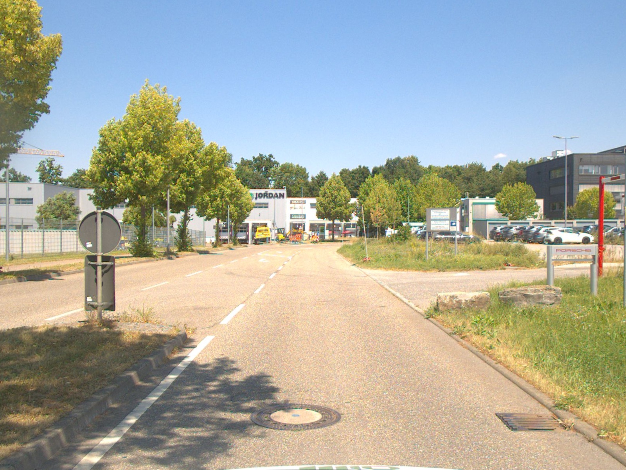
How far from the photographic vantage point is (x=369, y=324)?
35.9 ft

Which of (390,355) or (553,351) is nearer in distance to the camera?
(553,351)

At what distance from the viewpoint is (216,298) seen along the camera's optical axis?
15.1m

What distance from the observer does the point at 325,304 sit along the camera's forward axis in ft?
46.6

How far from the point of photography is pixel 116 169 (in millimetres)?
32965

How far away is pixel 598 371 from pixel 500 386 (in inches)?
39.5

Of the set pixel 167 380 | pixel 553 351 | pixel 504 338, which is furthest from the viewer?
pixel 504 338

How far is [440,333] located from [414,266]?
17.7 meters

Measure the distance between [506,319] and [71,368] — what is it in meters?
7.01

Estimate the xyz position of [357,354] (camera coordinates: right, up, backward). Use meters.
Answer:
(0.56, -1.45, -8.01)

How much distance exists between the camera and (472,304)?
39.1ft

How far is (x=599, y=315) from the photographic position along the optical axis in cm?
1008

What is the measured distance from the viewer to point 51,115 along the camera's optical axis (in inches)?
740

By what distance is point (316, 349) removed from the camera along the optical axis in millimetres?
8511

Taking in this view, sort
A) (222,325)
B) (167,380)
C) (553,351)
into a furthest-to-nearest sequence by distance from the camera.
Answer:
(222,325), (553,351), (167,380)

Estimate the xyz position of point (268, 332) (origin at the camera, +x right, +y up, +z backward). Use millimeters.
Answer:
(-697, -1465, -10011)

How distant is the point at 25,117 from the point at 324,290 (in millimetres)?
9465

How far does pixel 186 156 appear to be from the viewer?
37.1 meters

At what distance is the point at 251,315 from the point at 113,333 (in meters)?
3.87

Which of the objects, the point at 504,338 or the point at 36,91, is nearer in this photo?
the point at 504,338

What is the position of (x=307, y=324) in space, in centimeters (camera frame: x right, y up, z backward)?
(-9, -145, -1077)

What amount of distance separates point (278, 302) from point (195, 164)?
98.5 feet

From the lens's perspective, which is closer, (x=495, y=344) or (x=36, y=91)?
(x=495, y=344)
